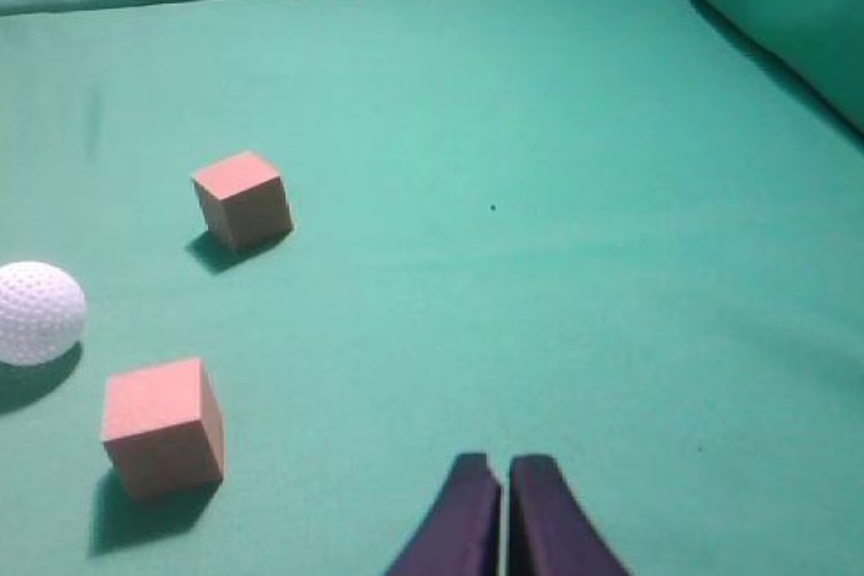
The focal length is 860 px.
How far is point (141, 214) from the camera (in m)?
0.429
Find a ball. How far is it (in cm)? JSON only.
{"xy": [25, 312], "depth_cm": 32.2}
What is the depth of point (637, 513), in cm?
27.0
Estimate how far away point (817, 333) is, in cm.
32.8
